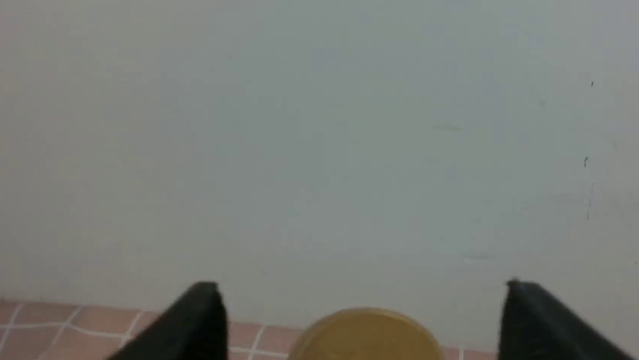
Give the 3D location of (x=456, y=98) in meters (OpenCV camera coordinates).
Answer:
(0.075, -0.044, 0.368)

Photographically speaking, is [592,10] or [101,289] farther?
[101,289]

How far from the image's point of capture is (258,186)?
0.425 metres

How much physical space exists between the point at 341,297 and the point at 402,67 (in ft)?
0.626

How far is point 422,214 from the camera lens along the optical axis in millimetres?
427

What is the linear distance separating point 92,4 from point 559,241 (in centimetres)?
30.5

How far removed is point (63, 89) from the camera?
0.407 meters

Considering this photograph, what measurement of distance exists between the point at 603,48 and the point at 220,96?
0.207m

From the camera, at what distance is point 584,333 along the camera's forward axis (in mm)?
95

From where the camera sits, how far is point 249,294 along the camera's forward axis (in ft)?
1.612

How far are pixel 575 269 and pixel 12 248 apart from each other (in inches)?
14.99

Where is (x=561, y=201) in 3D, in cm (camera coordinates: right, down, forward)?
(14.5, 1.3, 40.4)

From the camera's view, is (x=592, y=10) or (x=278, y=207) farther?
(x=278, y=207)

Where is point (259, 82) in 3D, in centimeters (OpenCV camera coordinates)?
(-3.3, -5.4, 38.1)

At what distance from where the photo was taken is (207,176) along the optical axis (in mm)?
427

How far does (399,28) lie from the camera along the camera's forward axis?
34.9cm

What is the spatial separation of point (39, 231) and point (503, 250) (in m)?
0.310

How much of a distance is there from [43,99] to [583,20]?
306 mm

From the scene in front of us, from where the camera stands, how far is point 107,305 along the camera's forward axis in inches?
20.40

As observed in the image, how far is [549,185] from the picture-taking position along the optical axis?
1.305 feet

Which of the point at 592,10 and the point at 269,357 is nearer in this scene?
the point at 592,10
